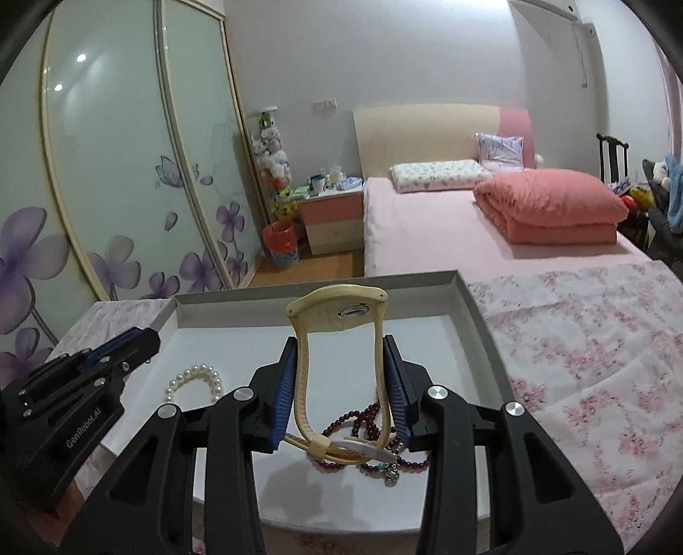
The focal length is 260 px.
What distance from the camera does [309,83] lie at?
161.0 centimetres

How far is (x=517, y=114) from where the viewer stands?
1459 millimetres

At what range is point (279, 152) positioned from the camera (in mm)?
1771

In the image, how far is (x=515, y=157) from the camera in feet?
5.035

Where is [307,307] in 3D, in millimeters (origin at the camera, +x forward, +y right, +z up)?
(111, -14, -13)

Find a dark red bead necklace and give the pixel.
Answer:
[367,436]

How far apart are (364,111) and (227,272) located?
4.913ft

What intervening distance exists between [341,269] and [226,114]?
146.0cm

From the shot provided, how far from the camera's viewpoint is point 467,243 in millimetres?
948

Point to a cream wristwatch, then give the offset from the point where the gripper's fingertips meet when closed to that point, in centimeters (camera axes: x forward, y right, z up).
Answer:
(340, 340), offset (10.1, -0.2, -2.0)

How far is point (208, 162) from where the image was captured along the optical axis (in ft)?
4.588

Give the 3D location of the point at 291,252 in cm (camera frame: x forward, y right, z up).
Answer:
(190.5, -36.4, 18.3)

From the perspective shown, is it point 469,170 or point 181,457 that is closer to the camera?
point 181,457

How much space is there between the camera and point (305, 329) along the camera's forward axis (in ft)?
0.385

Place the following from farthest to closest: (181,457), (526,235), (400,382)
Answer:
(526,235)
(400,382)
(181,457)

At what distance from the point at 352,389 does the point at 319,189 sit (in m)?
1.786

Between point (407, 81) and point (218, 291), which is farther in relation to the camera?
point (407, 81)

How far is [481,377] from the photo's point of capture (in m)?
0.163

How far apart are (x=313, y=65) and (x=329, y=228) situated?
132.2cm
